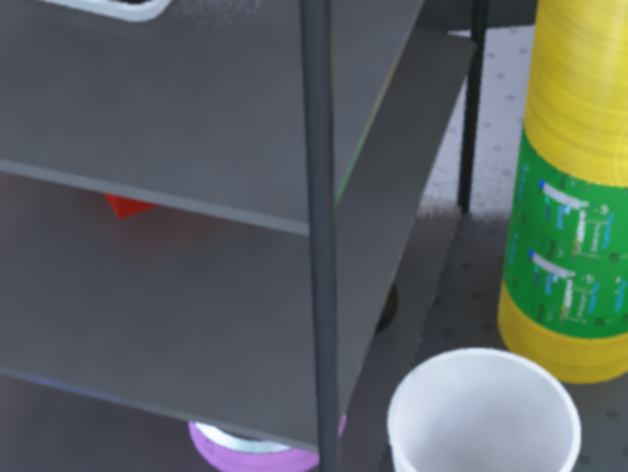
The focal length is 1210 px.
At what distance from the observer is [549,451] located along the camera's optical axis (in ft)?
1.867

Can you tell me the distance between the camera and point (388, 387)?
67.7 cm

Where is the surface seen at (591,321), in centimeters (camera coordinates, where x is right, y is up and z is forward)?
(14.7, -4.5, 64.3)

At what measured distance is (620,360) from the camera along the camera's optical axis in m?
0.674

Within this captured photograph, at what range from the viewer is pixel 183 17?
19.01 inches

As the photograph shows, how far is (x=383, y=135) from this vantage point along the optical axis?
627 mm

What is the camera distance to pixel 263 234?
0.580 metres

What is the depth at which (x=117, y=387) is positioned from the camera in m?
0.520

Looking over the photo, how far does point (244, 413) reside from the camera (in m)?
0.509
